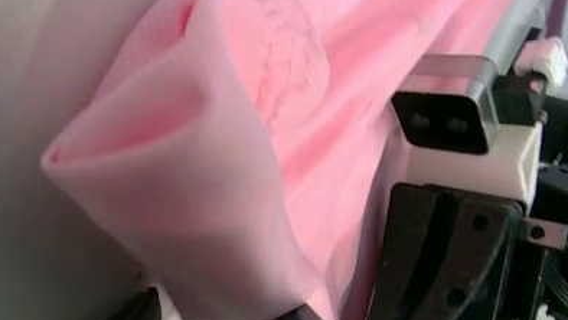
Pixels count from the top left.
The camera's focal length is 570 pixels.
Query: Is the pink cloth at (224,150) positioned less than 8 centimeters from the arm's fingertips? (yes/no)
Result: yes
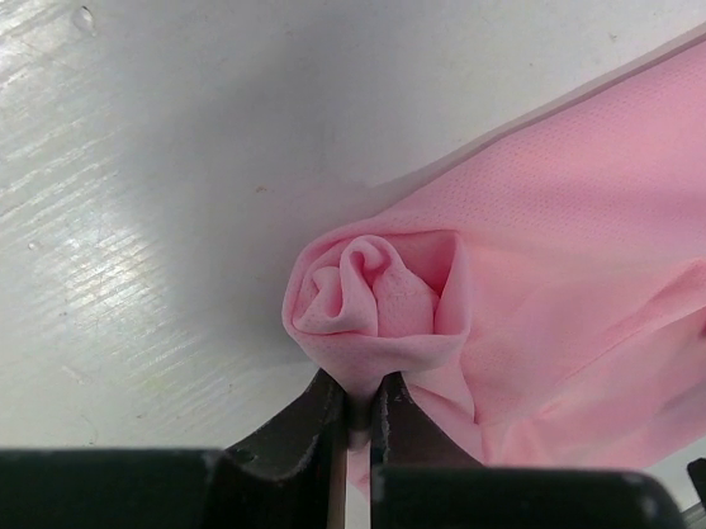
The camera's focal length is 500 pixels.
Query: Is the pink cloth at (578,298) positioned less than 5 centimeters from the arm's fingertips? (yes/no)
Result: no
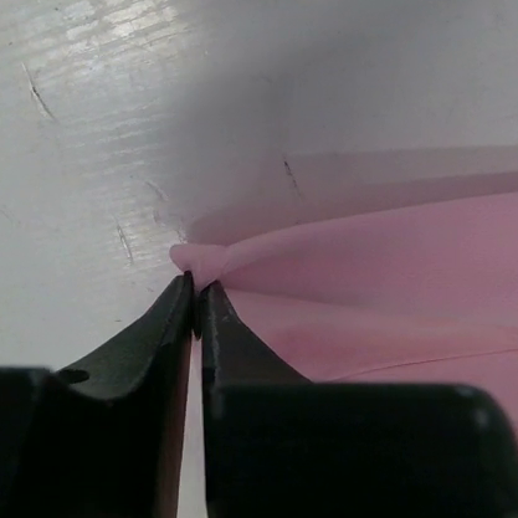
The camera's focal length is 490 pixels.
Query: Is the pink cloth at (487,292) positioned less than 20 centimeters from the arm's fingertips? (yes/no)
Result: yes
